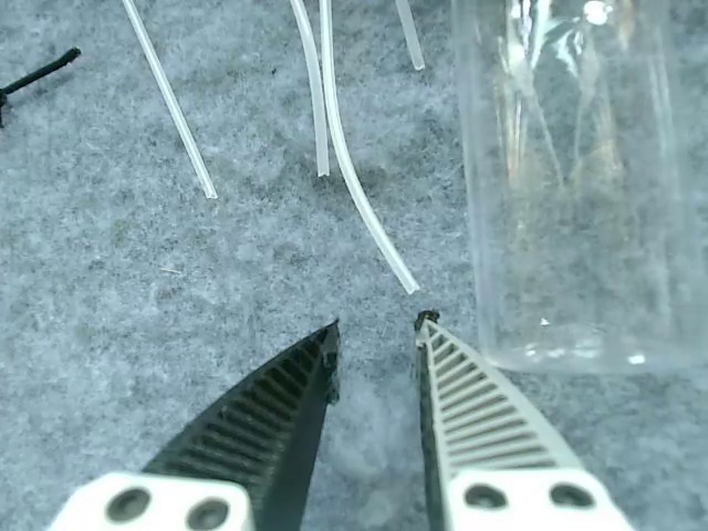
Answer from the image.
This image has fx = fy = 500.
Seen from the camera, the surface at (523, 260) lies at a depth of 13 centimetres.
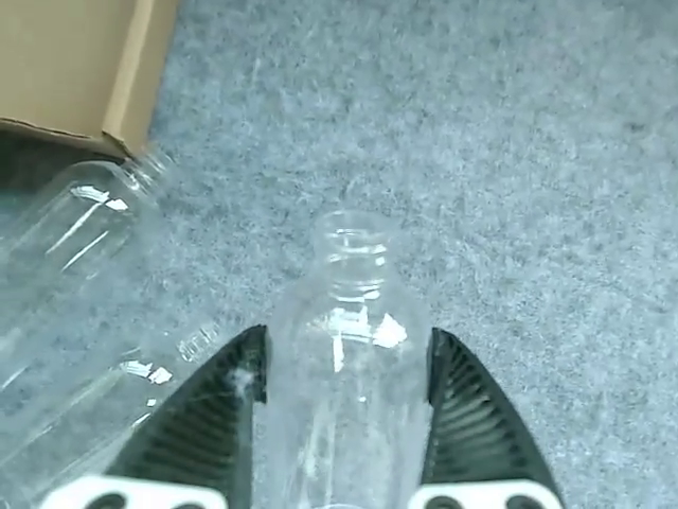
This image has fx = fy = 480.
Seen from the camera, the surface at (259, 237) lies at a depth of 21 centimetres.
